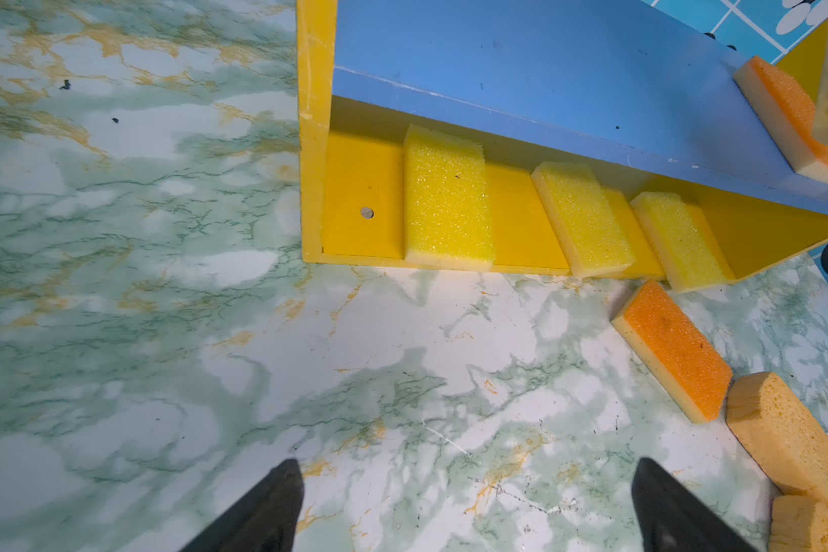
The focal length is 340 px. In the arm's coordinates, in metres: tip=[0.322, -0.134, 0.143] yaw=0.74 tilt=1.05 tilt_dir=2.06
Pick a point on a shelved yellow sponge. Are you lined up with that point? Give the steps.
Shelved yellow sponge: pixel (675, 228)
Where the gripper would land if it went straight down: (372, 488)
Error right in the image ~ 0.306 m
Error up in the image ~ 0.245 m
Image right, in the arm's axes = (cos(yaw), sin(yaw)) = (cos(0.74), sin(0.74)) = (0.738, 0.674)
Image up, in the arm's axes = (-sin(yaw), cos(yaw)) = (-0.674, 0.738)
Move = error right * image right + error up * image up = 0.306 * (0.738, 0.674) + 0.245 * (-0.674, 0.738) = (0.061, 0.387) m
Target = tip + move = (0.322, -0.134) + (0.061, 0.387) = (0.383, 0.253) m
Length of the move = sqrt(0.061**2 + 0.387**2) = 0.392 m
Lined up (within 0.02 m)? 0.392 >= 0.02, so no
